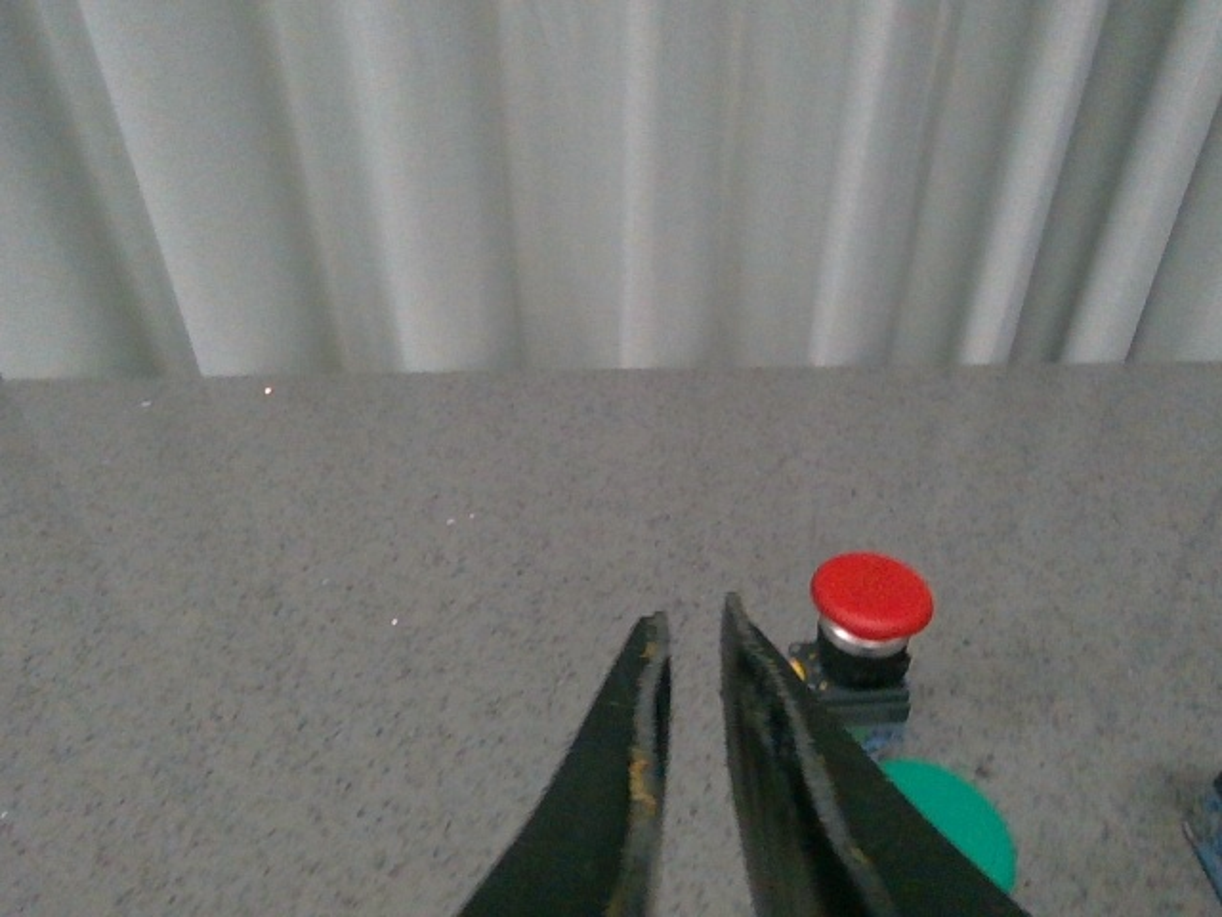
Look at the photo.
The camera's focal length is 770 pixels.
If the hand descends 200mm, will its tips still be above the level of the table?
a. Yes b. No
b
